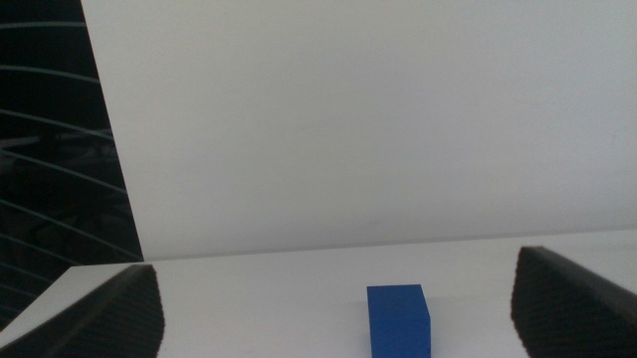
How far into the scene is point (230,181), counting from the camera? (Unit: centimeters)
60.6
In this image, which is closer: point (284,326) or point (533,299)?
point (533,299)
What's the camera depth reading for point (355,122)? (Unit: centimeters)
57.9
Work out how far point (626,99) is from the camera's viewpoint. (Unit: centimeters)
56.7
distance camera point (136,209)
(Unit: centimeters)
62.0
